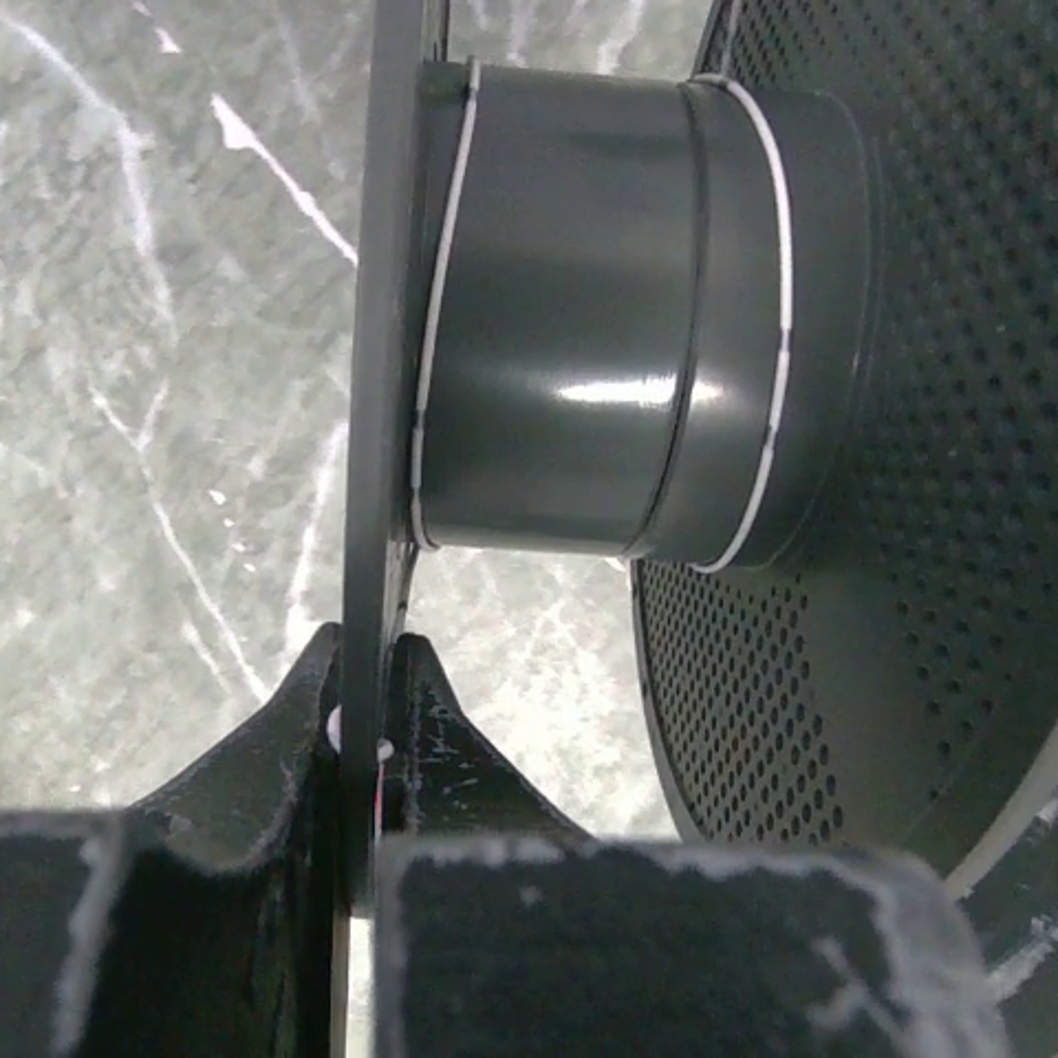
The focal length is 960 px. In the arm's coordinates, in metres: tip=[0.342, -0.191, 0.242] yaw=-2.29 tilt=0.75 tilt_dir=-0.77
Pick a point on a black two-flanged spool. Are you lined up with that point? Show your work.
Black two-flanged spool: pixel (803, 307)
Where the gripper would land if lowered vertically: (377, 496)
Gap right in the image: about 0.056 m
Gap up in the image: about 0.052 m
Image right, in the arm's axes = (cos(yaw), sin(yaw)) = (cos(-2.29), sin(-2.29)) = (-0.659, -0.752)
Image up, in the arm's axes = (-sin(yaw), cos(yaw)) = (0.752, -0.659)
Move = gap right * image right + gap up * image up = 0.056 * (-0.659, -0.752) + 0.052 * (0.752, -0.659) = (0.002, -0.076) m
New position = tip + move = (0.342, -0.191) + (0.002, -0.076) = (0.344, -0.267) m
Distance to move = sqrt(0.002^2 + (-0.076)^2) = 0.076 m
Lined up (within 0.02 m)? 0.076 >= 0.02, so no
